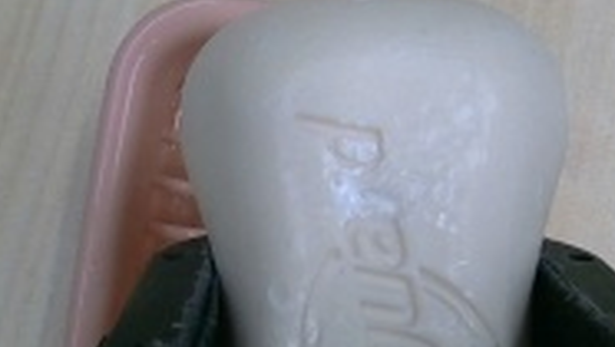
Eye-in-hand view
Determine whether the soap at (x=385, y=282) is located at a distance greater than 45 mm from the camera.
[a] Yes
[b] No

a

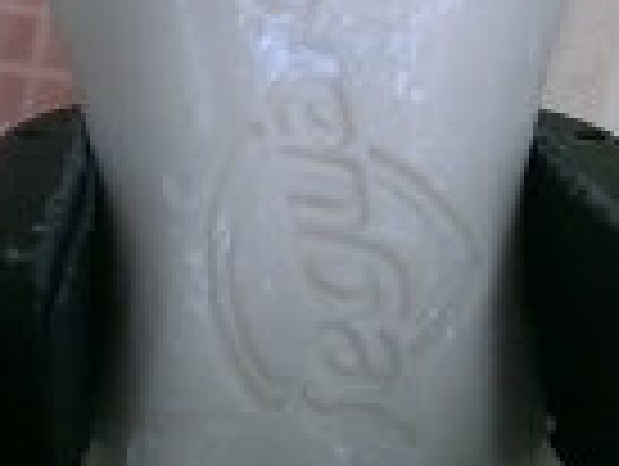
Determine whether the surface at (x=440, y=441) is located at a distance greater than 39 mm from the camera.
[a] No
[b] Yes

b

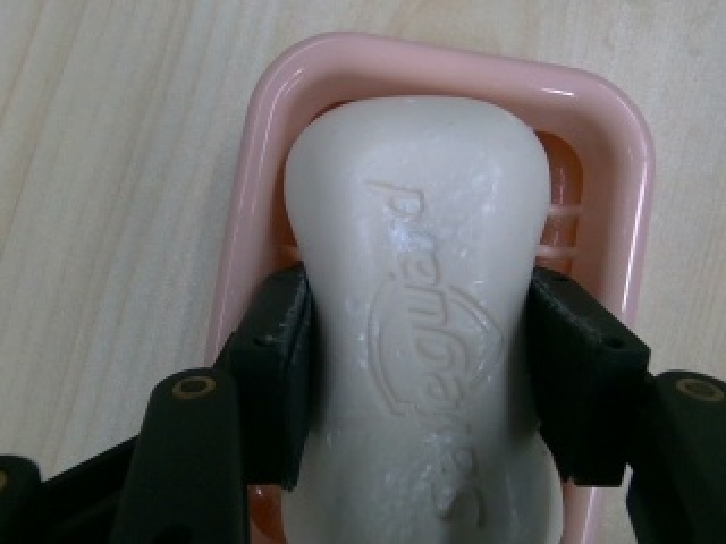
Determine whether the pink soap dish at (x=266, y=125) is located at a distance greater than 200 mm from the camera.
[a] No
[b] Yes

a

